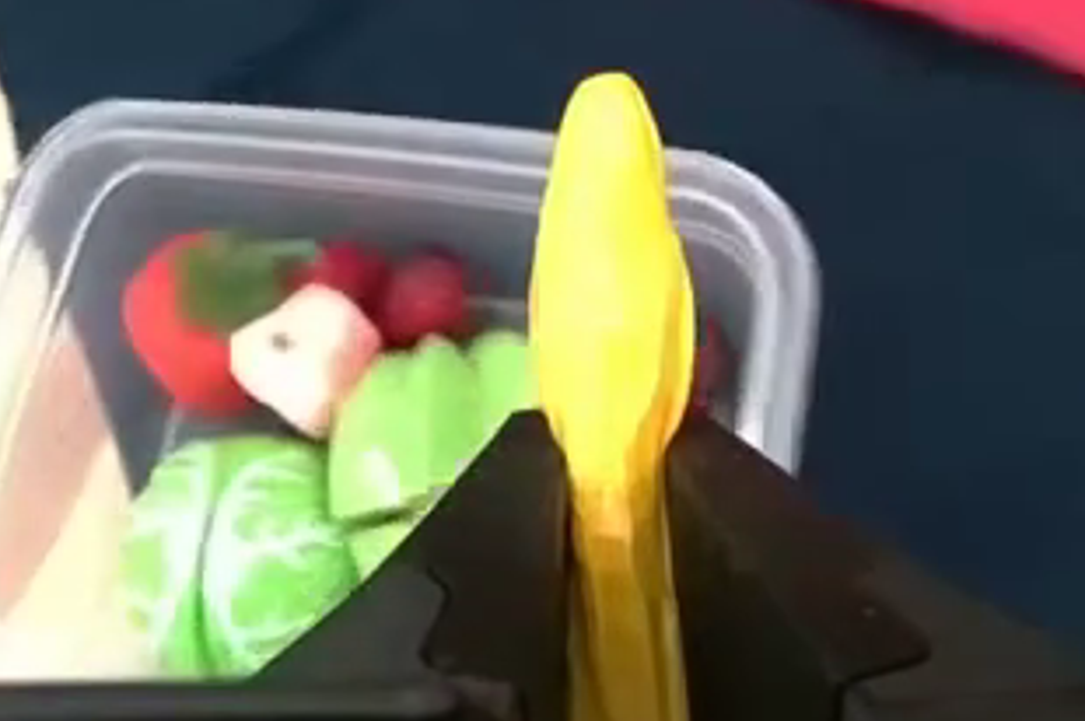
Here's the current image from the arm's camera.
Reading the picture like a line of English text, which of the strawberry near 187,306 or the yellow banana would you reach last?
The yellow banana.
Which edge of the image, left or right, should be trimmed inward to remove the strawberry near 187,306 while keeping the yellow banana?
Left.
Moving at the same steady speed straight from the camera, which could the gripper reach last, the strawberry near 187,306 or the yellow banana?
The strawberry.
